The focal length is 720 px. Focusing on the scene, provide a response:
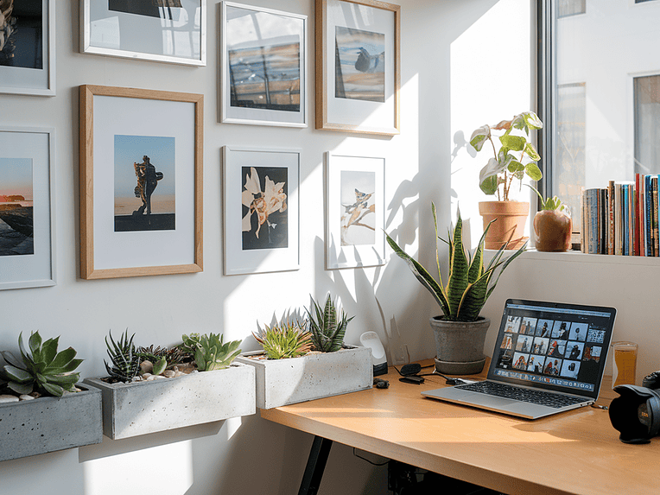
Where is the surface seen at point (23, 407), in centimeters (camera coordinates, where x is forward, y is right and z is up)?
(156, -66, -35)

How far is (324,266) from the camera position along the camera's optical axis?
234cm

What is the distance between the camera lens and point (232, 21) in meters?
2.05

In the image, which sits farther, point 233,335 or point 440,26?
point 440,26

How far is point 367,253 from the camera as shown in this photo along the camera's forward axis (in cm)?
245

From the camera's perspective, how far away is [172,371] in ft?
6.17

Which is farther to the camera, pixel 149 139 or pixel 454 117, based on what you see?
pixel 454 117

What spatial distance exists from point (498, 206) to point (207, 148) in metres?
1.14

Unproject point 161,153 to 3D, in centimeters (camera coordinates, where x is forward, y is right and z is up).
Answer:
(194, -45, 25)

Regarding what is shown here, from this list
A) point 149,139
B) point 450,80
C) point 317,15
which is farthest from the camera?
point 450,80

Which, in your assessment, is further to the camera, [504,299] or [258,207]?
[504,299]

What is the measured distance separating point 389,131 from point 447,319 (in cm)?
67

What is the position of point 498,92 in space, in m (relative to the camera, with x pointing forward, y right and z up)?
(2.80, 0.66, 0.61)

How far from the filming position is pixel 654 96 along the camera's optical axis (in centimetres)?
257

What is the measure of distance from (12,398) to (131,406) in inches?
10.5

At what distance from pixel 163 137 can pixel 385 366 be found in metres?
1.05

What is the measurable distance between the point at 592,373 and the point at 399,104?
1.09 m

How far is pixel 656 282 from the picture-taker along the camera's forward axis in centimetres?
224

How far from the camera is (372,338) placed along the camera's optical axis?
2432mm

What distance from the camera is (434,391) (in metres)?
2.10

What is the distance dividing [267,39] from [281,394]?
40.8 inches

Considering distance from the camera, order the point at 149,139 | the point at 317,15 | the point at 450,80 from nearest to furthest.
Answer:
the point at 149,139 → the point at 317,15 → the point at 450,80

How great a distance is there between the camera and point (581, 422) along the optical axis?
5.93 feet
